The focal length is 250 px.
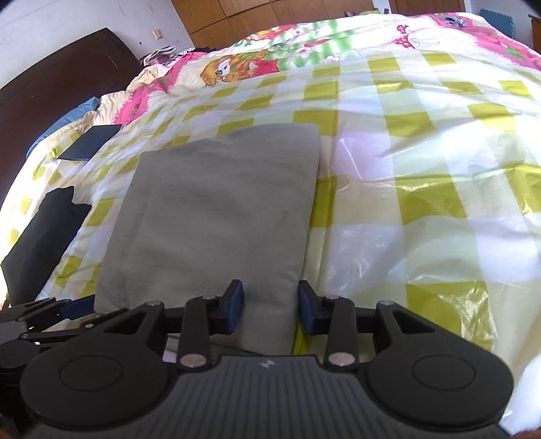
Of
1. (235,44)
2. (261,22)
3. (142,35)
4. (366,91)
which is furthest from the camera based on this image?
(261,22)

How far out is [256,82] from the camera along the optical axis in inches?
18.97

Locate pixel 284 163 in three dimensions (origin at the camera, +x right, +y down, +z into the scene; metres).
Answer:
(0.015, -0.054, 0.215)

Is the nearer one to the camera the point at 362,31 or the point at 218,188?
the point at 218,188

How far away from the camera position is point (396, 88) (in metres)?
0.28

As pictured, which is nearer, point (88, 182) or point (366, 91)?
point (366, 91)

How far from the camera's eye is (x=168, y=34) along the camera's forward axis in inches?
63.45

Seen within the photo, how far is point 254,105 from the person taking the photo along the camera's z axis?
14.92 inches

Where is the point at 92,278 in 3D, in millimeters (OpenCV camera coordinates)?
(-211, 64, 245)

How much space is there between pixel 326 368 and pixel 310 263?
0.11 meters

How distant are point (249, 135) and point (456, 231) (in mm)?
206

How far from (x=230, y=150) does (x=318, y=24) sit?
920 millimetres

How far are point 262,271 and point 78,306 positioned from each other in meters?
0.20

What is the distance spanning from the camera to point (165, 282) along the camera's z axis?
16.6 centimetres

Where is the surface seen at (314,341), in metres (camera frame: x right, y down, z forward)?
(0.025, 0.062, 0.123)

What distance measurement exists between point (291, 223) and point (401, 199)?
0.305 ft

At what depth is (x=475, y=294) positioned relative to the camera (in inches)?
4.24

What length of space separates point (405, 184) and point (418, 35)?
58.6 cm

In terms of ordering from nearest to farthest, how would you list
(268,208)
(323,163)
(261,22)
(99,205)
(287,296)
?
1. (287,296)
2. (268,208)
3. (323,163)
4. (99,205)
5. (261,22)

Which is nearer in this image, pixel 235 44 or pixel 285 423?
pixel 285 423

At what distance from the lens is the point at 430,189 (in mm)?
175

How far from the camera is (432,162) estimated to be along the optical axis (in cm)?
18.8

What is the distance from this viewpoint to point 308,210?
6.94 inches
